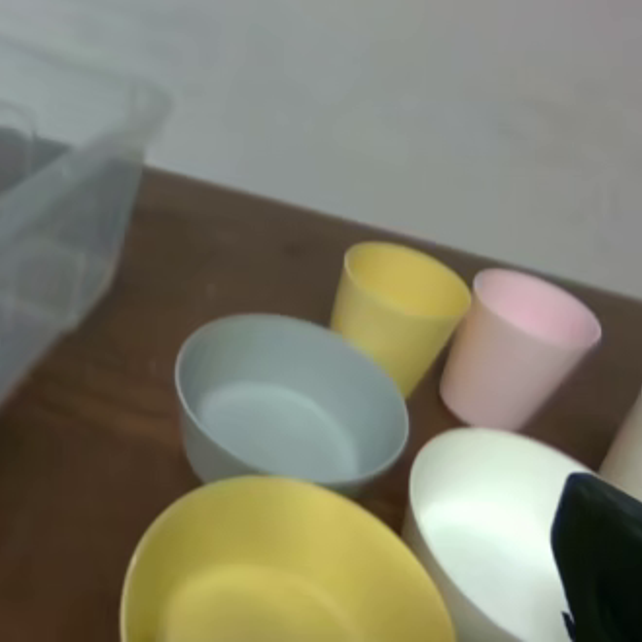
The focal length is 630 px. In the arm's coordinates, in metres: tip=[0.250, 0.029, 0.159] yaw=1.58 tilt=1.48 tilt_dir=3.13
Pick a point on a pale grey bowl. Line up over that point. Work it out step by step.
Pale grey bowl: pixel (294, 405)
Spot straight below the gripper: below the image
Error right in the image ≈ 0.058 m
Error up in the image ≈ 0.220 m
Image right, in the arm's axes = (cos(yaw), sin(yaw)) = (cos(1.58), sin(1.58)) = (-0.009, 1.000)
Image up, in the arm's axes = (-sin(yaw), cos(yaw)) = (-1.000, -0.009)
Move = error right * image right + error up * image up = 0.058 * (-0.009, 1.000) + 0.220 * (-1.000, -0.009) = (-0.221, 0.056) m
New position = tip + move = (0.250, 0.029) + (-0.221, 0.056) = (0.029, 0.085) m
Length of the move = sqrt((-0.221)^2 + 0.056^2) = 0.228 m
Lined up before moving (within 0.02 m)? 0.228 >= 0.02, so no
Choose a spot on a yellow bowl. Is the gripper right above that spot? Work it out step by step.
Yellow bowl: pixel (269, 563)
Spot straight below the gripper: below the image
Error right in the image ≈ 0.039 m
Error up in the image ≈ 0.110 m
Image right, in the arm's axes = (cos(yaw), sin(yaw)) = (cos(1.58), sin(1.58)) = (-0.009, 1.000)
Image up, in the arm's axes = (-sin(yaw), cos(yaw)) = (-1.000, -0.009)
Move = error right * image right + error up * image up = 0.039 * (-0.009, 1.000) + 0.110 * (-1.000, -0.009) = (-0.110, 0.038) m
New position = tip + move = (0.250, 0.029) + (-0.110, 0.038) = (0.140, 0.067) m
Length of the move = sqrt((-0.110)^2 + 0.038^2) = 0.116 m
Lined up (within 0.02 m)? 0.116 >= 0.02, so no
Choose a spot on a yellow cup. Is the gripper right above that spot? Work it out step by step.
Yellow cup: pixel (415, 321)
Spot straight below the gripper: below the image
Error right in the image ≈ 0.108 m
Error up in the image ≈ 0.218 m
Image right, in the arm's axes = (cos(yaw), sin(yaw)) = (cos(1.58), sin(1.58)) = (-0.009, 1.000)
Image up, in the arm's axes = (-sin(yaw), cos(yaw)) = (-1.000, -0.009)
Move = error right * image right + error up * image up = 0.108 * (-0.009, 1.000) + 0.218 * (-1.000, -0.009) = (-0.219, 0.106) m
New position = tip + move = (0.250, 0.029) + (-0.219, 0.106) = (0.031, 0.135) m
Length of the move = sqrt((-0.219)^2 + 0.106^2) = 0.243 m
Lined up (within 0.02 m)? 0.243 >= 0.02, so no
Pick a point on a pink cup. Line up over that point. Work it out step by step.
Pink cup: pixel (528, 333)
Spot straight below the gripper: below the image
Error right in the image ≈ 0.171 m
Error up in the image ≈ 0.218 m
Image right, in the arm's axes = (cos(yaw), sin(yaw)) = (cos(1.58), sin(1.58)) = (-0.009, 1.000)
Image up, in the arm's axes = (-sin(yaw), cos(yaw)) = (-1.000, -0.009)
Move = error right * image right + error up * image up = 0.171 * (-0.009, 1.000) + 0.218 * (-1.000, -0.009) = (-0.220, 0.169) m
New position = tip + move = (0.250, 0.029) + (-0.220, 0.169) = (0.030, 0.198) m
Length of the move = sqrt((-0.220)^2 + 0.169^2) = 0.277 m
Lined up before moving (within 0.02 m)? 0.277 >= 0.02, so no
